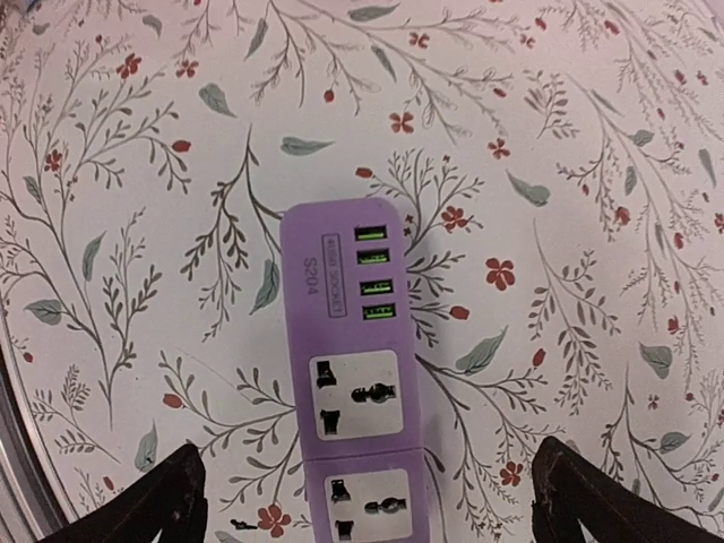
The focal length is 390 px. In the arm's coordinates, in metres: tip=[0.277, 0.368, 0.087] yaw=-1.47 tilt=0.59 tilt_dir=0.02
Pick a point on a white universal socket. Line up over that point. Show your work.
White universal socket: pixel (358, 370)
Where the gripper would land: (361, 424)
Gap right in the picture: about -0.001 m
Gap up in the picture: about 0.021 m
Picture right, in the arm's axes = (cos(yaw), sin(yaw)) = (cos(-1.47), sin(-1.47)) = (0.101, -0.995)
Picture up, in the arm's axes = (-sin(yaw), cos(yaw)) = (0.995, 0.101)
Move = gap right * picture right + gap up * picture up = -0.001 * (0.101, -0.995) + 0.021 * (0.995, 0.101) = (0.021, 0.003) m
Goal = tip + move = (0.277, 0.368) + (0.021, 0.003) = (0.298, 0.371) m
Distance to move = sqrt(0.021^2 + 0.003^2) = 0.021 m
Already lined up (within 0.02 m)? 0.021 >= 0.02, so no
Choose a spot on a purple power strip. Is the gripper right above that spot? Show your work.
Purple power strip: pixel (343, 248)
Where the gripper would land: (361, 424)
Gap right in the picture: about -0.005 m
Gap up in the picture: about 0.069 m
Picture right, in the arm's axes = (cos(yaw), sin(yaw)) = (cos(-1.47), sin(-1.47)) = (0.101, -0.995)
Picture up, in the arm's axes = (-sin(yaw), cos(yaw)) = (0.995, 0.101)
Move = gap right * picture right + gap up * picture up = -0.005 * (0.101, -0.995) + 0.069 * (0.995, 0.101) = (0.068, 0.012) m
Goal = tip + move = (0.277, 0.368) + (0.068, 0.012) = (0.345, 0.380) m
Distance to move = sqrt(0.068^2 + 0.012^2) = 0.069 m
Lined up (within 0.02 m)? 0.069 >= 0.02, so no
